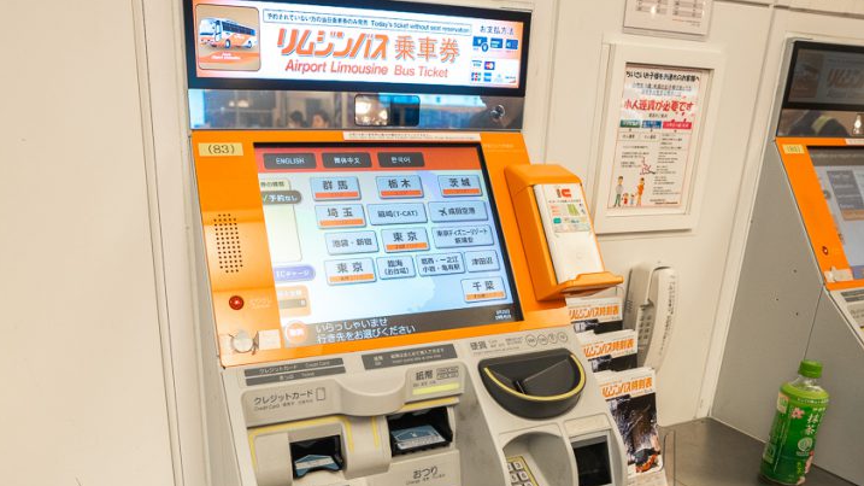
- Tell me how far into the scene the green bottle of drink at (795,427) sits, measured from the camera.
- 1.33 m
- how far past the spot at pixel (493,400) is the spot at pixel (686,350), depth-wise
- 0.59 m
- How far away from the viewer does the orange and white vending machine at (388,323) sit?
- 1.03 m
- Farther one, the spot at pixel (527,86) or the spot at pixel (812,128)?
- the spot at pixel (812,128)
